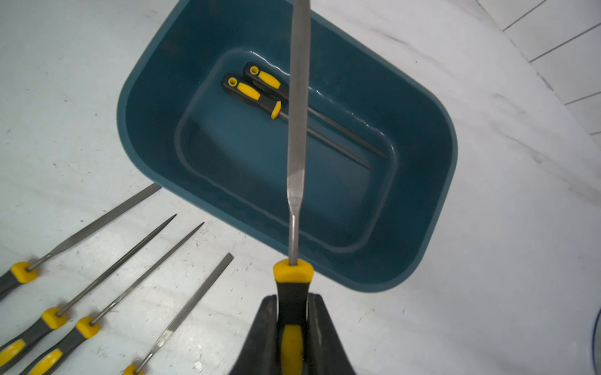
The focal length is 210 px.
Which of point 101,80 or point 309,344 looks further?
point 101,80

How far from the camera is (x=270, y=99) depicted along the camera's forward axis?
21.8 cm

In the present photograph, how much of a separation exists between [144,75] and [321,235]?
19.3cm

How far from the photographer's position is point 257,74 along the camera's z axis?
0.214 meters

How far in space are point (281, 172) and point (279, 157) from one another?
0.049 feet

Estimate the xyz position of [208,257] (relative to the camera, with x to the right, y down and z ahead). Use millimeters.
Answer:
(-81, 62, 201)

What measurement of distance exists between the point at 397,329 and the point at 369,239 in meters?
0.095

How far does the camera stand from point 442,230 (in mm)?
245

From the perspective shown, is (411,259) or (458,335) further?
(458,335)

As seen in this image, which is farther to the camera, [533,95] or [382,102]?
[533,95]

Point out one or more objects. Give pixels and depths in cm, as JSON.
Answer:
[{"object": "storage box", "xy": [152, 97], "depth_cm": 16.4}, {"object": "counter", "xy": [488, 226], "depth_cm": 25.5}]

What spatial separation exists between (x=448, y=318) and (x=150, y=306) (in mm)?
307

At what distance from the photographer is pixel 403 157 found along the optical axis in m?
0.236

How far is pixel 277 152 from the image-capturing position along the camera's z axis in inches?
8.70

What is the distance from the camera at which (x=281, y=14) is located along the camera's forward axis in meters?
0.176

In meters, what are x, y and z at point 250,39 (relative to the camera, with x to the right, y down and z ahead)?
(-0.043, -0.139, 0.212)

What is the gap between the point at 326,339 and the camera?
0.219ft

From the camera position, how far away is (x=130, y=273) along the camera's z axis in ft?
0.620
